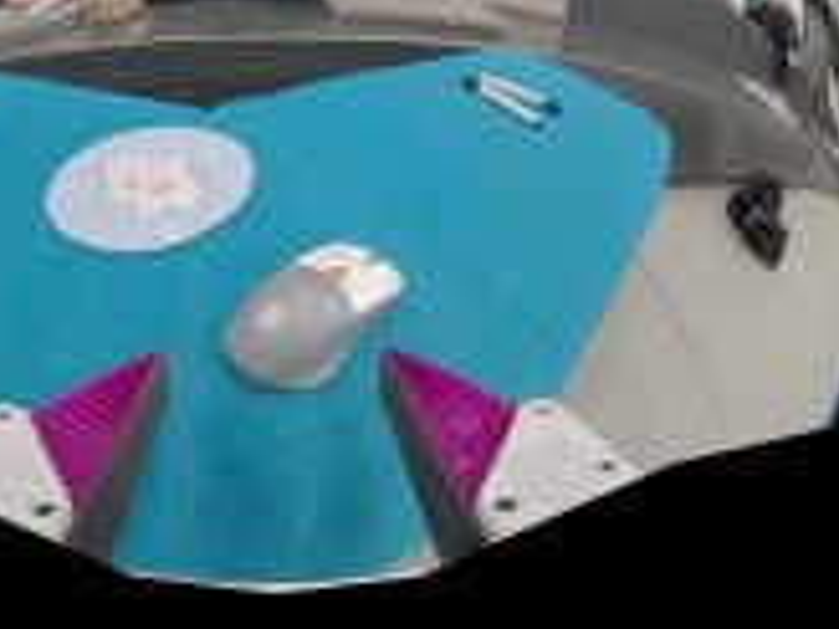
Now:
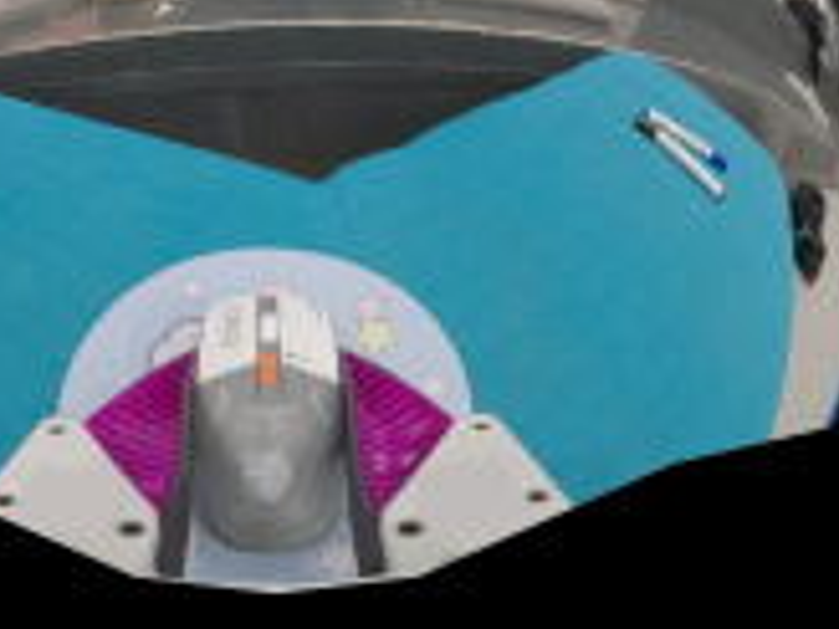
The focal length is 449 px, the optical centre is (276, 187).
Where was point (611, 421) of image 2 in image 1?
[360, 204]
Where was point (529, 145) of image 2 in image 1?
[357, 93]
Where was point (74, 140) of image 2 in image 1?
[72, 95]
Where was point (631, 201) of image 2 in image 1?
[429, 119]
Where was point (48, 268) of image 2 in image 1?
[54, 141]
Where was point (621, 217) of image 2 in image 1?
[413, 125]
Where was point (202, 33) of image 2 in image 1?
[161, 44]
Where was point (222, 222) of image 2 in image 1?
[151, 122]
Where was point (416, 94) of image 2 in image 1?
hidden
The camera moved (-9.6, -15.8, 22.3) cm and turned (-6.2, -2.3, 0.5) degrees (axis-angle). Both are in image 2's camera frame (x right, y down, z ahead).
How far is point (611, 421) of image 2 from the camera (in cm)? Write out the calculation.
Match in image 1: (360, 204)
Lens distortion: too large to triangulate
Depth ≈ 16.6 cm
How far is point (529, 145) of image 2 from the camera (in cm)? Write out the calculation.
Match in image 1: (357, 93)
Lens distortion: too large to triangulate
Depth ≈ 36.0 cm
